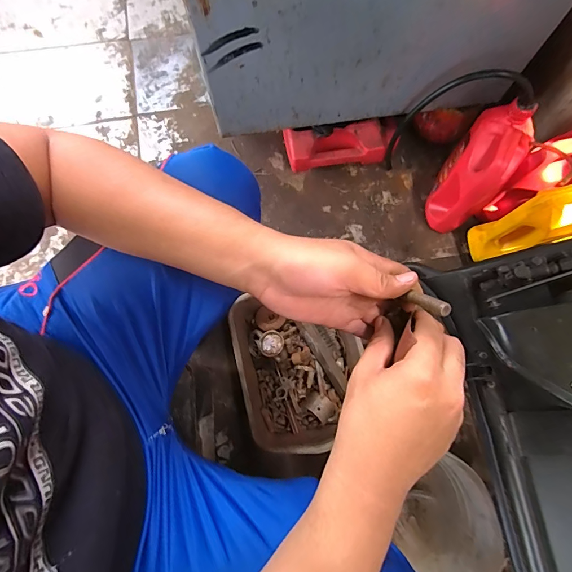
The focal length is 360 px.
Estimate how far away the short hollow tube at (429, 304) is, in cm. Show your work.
Opposite edges: (406, 294), (450, 314)
True span ≈ 3.8 cm
Span in pixels = √((450 − 406)² + (314 − 294)²) = 48 px
Distance from the camera = focal length × true span / span in pixels = 360 × 3.8 / 48 = 28.5 cm
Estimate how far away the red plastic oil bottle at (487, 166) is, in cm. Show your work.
Opposite edges: (535, 106), (443, 233)
True span ≈ 35.2 cm
Span in pixels = √((535 − 443)² + (233 − 106)²) = 157 px
Distance from the camera = focal length × true span / span in pixels = 360 × 35.2 / 157 = 80.7 cm
